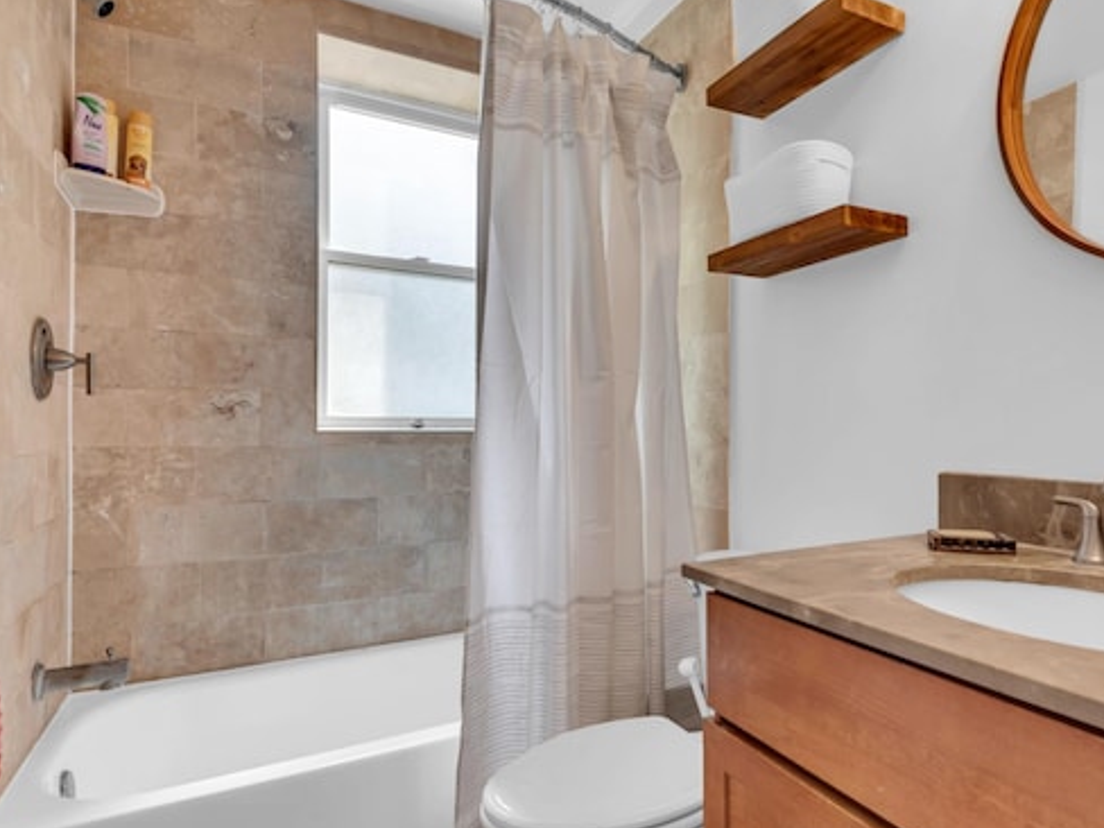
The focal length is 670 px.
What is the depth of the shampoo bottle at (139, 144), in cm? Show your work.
Opposite edges: (139, 111), (137, 185)
Physical size ≈ 19.4 cm
Size in the image = √((139 - 137)² + (185 - 111)²) = 74 px
Depth = focal length · physical size / size in the image = 670 · 19.4 / 74 = 175.6 cm
